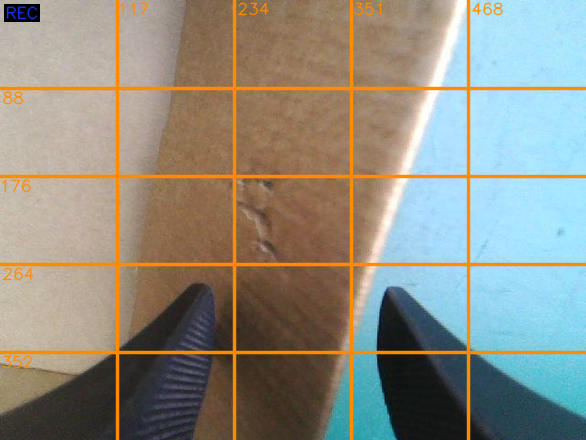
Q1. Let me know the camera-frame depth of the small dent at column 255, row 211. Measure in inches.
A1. About 4.6 inches from the camera.

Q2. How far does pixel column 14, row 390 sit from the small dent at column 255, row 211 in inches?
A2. Straight line: 6.3 inches.

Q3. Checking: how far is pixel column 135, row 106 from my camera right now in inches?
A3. 7.1 inches, roughly.

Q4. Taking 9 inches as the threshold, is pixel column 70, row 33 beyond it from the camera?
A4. no

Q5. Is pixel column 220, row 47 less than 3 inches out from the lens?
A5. no

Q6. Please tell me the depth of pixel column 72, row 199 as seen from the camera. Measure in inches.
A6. Roughly 7.2 inches from the viewpoint.

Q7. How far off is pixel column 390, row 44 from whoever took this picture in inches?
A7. 3.3 inches or so.

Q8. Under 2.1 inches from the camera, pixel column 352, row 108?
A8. no

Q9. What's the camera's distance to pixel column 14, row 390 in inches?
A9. Around 7.8 inches.

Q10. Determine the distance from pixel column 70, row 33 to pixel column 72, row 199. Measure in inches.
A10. Approximately 2.5 inches.

